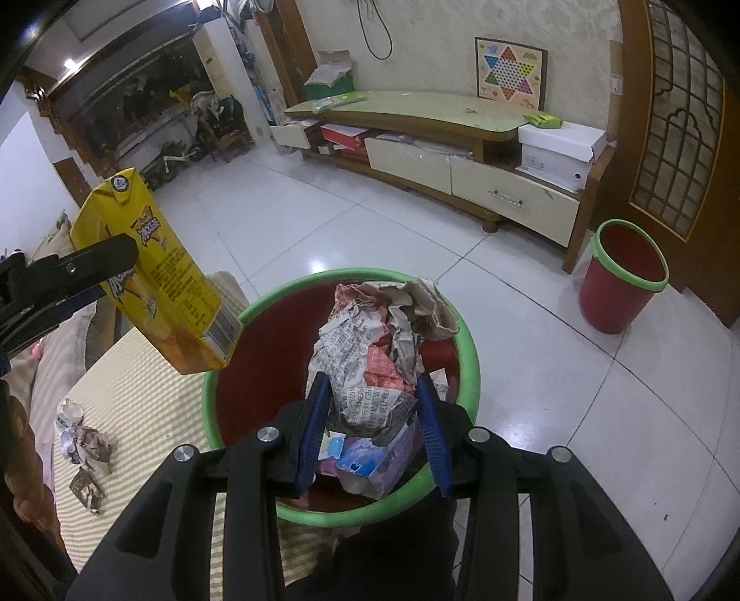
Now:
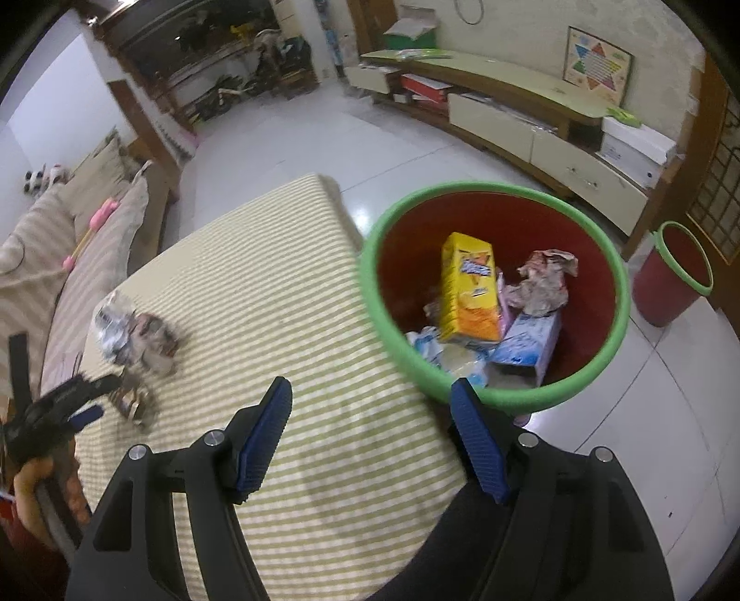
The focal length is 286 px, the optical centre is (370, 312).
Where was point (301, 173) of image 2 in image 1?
[236, 244]
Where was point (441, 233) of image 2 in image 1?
[297, 332]
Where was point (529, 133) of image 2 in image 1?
[445, 164]
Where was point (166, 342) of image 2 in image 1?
[100, 449]
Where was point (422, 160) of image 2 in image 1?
[347, 213]
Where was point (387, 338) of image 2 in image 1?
hidden
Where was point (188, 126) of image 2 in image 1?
hidden
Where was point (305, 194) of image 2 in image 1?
hidden
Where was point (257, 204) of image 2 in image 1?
hidden
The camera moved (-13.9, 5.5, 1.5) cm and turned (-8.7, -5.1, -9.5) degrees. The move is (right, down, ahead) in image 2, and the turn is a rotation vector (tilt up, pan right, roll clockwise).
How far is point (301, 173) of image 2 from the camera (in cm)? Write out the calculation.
In image 1: (236, 244)
Lens distortion: too large to triangulate
Depth ~ 125.8 cm
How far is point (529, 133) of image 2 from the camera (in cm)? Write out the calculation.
In image 1: (445, 164)
Lens distortion: too large to triangulate
Depth ~ 76.7 cm
